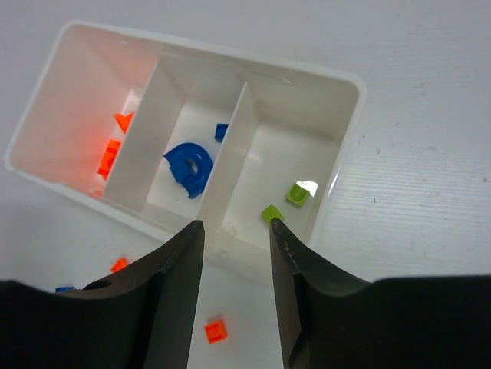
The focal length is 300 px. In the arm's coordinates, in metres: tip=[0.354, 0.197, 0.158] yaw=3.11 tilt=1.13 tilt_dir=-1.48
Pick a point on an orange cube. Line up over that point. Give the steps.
Orange cube: pixel (216, 331)
Going straight down, the gripper lands at: (278, 241)
Gap right in the picture ≈ -0.057 m
Gap up in the picture ≈ -0.079 m
Picture right, in the arm's axes = (cos(yaw), sin(yaw)) = (cos(3.11), sin(3.11)) = (-1.000, 0.032)
Picture up, in the arm's axes = (-sin(yaw), cos(yaw)) = (-0.032, -1.000)
Move = gap right * picture right + gap up * picture up = -0.057 * (-1.000, 0.032) + (-0.079) * (-0.032, -1.000) = (0.060, 0.077) m
Goal = tip + move = (0.354, 0.197) + (0.060, 0.077) = (0.414, 0.274) m
Length of the move = sqrt(0.060^2 + 0.077^2) = 0.098 m
Already lined up (within 0.02 m)? 0.098 >= 0.02, so no
